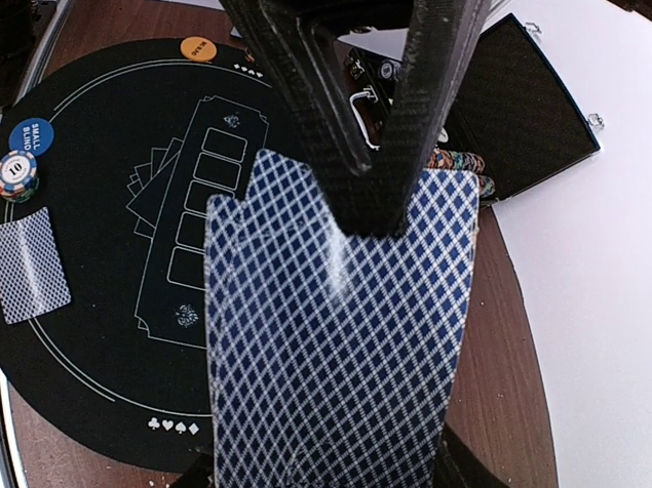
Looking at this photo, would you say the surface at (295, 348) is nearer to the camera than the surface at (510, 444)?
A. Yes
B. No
A
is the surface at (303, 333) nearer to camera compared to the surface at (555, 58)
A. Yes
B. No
A
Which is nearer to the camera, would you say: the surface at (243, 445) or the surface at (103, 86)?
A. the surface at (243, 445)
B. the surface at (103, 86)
A
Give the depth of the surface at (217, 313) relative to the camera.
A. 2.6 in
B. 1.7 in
A
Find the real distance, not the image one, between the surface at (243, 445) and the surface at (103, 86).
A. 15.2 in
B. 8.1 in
A
